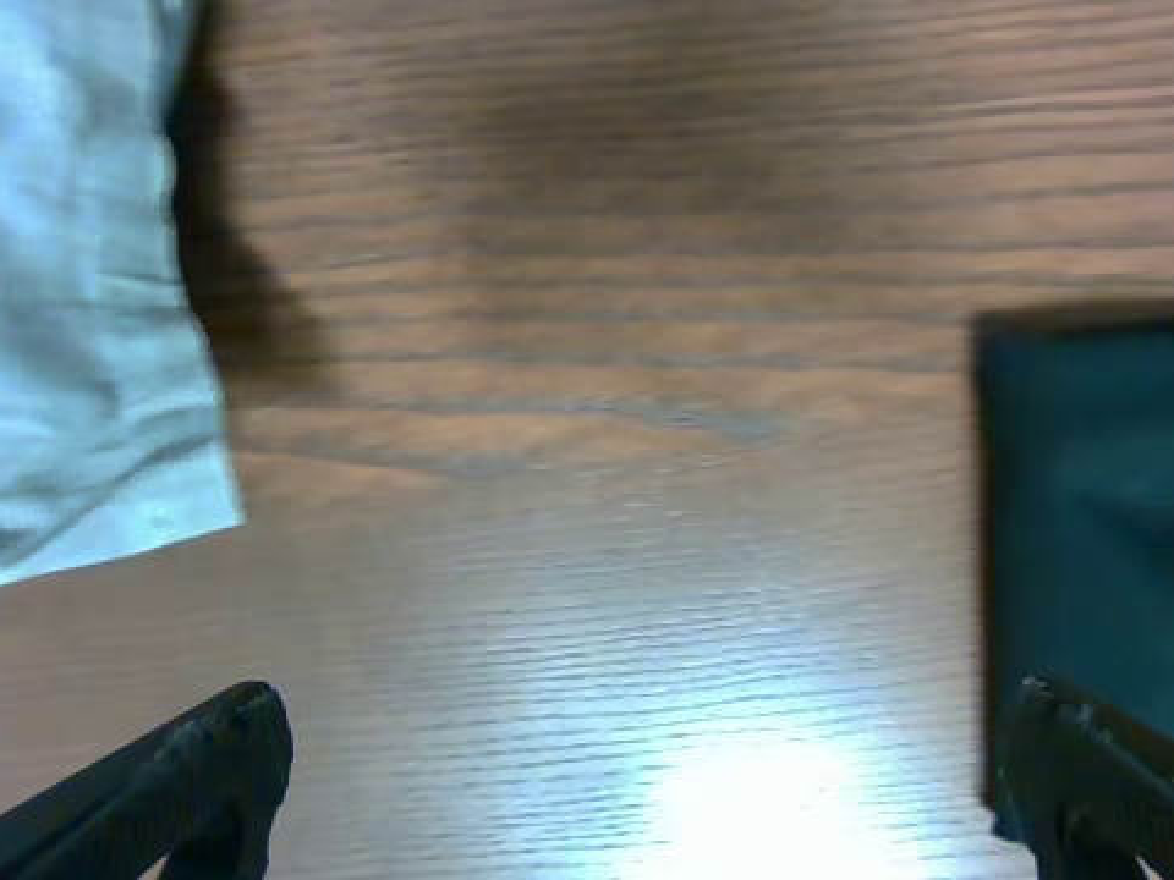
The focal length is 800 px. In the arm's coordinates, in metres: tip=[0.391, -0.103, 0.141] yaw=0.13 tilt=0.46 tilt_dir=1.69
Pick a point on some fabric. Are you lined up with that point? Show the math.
Fabric: pixel (42, 431)
Spot straight below the gripper: (642, 553)
Error right in the image ≈ -0.136 m
Error up in the image ≈ 0.035 m
Image right, in the arm's axes = (cos(yaw), sin(yaw)) = (cos(0.13), sin(0.13)) = (0.992, 0.130)
Image up, in the arm's axes = (-sin(yaw), cos(yaw)) = (-0.130, 0.992)
Move = error right × image right + error up × image up = -0.136 × (0.992, 0.130) + 0.035 × (-0.130, 0.992) = (-0.139, 0.017) m
Target = tip + move = (0.391, -0.103) + (-0.139, 0.017) = (0.252, -0.086) m
Length of the move = √((-0.139)² + 0.017²) = 0.140 m
Lined up (within 0.02 m)? 0.140 ≥ 0.02, so no
